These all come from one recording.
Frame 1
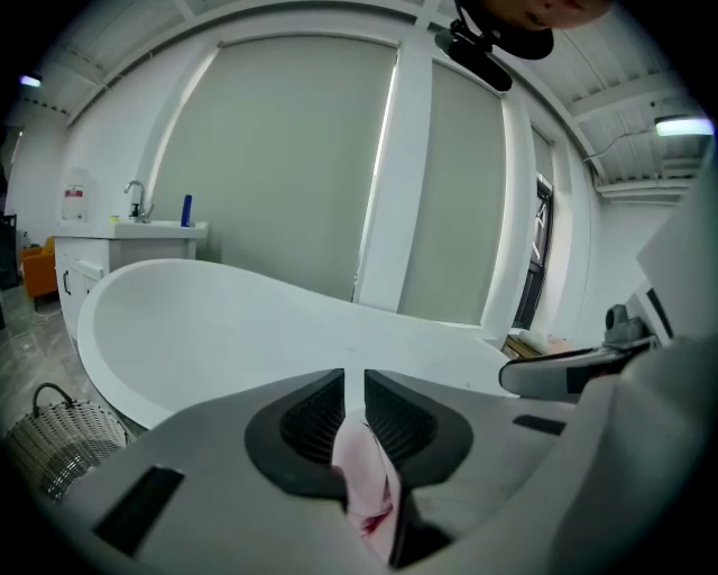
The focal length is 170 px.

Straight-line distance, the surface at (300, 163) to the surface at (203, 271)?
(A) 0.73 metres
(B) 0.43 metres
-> A
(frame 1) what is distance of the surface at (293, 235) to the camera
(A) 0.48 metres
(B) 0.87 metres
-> B
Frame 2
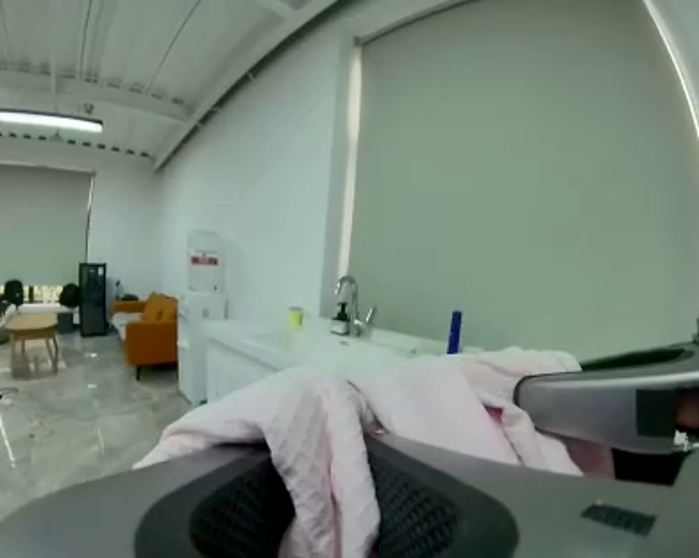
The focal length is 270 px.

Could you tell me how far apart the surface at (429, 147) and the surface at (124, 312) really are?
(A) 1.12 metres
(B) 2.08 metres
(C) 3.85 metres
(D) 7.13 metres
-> C
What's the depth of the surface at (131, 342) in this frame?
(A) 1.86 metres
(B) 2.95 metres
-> A
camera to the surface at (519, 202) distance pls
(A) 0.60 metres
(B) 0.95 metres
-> B
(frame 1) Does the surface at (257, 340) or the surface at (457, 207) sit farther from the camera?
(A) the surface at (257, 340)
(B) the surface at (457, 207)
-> B
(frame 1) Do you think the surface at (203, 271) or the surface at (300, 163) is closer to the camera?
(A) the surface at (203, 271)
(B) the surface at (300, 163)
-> A
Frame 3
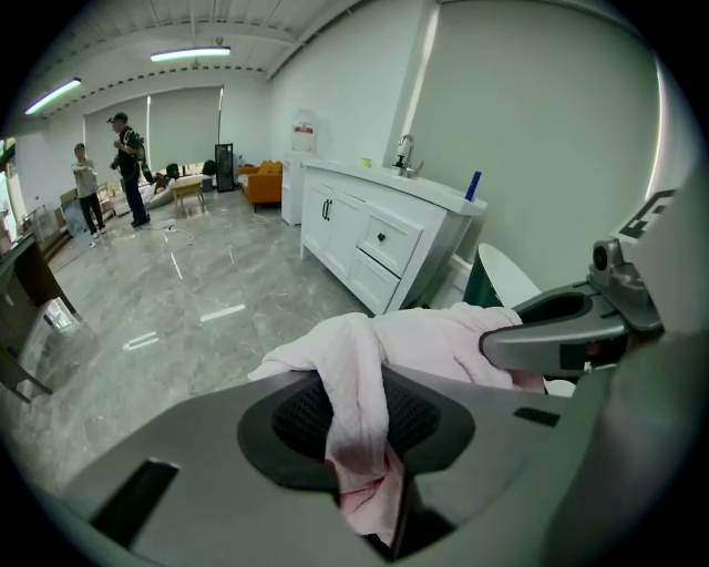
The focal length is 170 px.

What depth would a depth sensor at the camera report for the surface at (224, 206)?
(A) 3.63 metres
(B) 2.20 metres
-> B
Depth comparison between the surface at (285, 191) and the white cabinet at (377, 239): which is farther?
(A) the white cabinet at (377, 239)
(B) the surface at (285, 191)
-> B
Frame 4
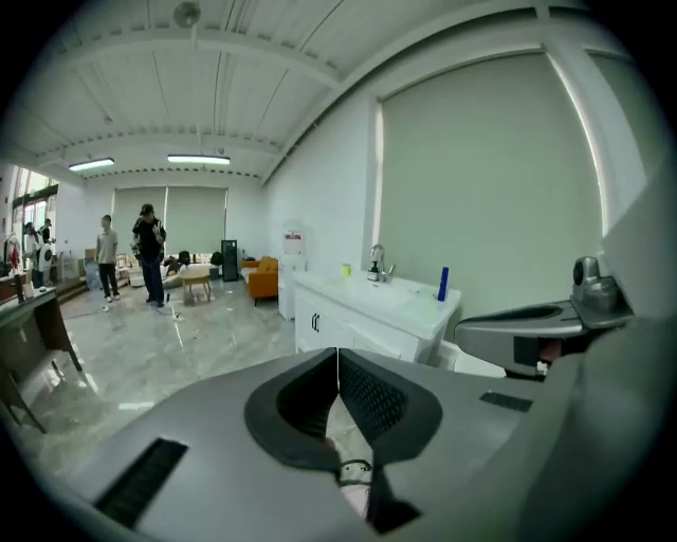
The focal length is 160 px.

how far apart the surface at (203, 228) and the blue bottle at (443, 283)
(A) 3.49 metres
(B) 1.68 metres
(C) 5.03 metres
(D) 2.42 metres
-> C
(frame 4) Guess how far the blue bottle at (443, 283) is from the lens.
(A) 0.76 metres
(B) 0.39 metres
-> A
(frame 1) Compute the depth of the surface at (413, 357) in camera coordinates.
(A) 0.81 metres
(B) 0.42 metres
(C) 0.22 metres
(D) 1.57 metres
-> A
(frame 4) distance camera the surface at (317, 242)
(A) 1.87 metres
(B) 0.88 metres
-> A
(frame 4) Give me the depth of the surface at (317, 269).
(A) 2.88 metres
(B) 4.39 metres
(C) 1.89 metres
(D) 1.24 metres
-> C
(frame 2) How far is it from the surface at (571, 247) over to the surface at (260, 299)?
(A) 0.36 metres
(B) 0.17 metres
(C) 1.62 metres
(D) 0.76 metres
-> C
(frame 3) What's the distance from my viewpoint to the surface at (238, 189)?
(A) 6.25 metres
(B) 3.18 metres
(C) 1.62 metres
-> B
